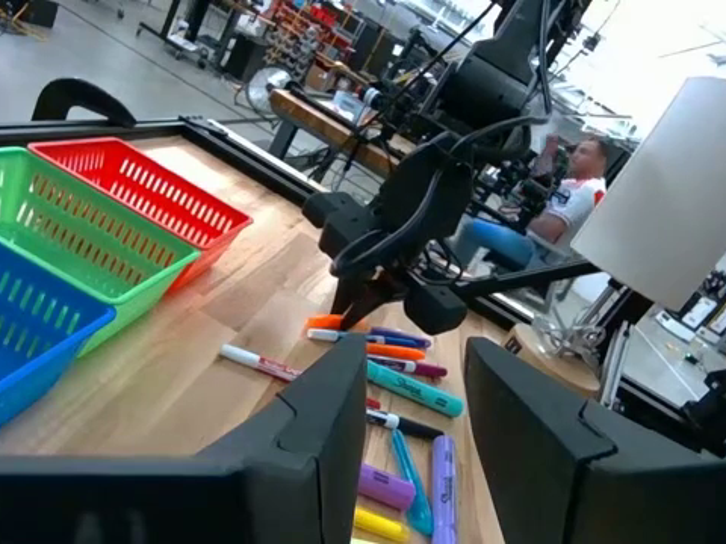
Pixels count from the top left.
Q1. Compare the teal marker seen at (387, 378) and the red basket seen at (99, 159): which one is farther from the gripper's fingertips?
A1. the red basket

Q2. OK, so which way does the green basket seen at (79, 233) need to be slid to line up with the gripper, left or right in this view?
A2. right

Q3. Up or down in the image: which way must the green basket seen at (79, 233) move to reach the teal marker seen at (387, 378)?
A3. down

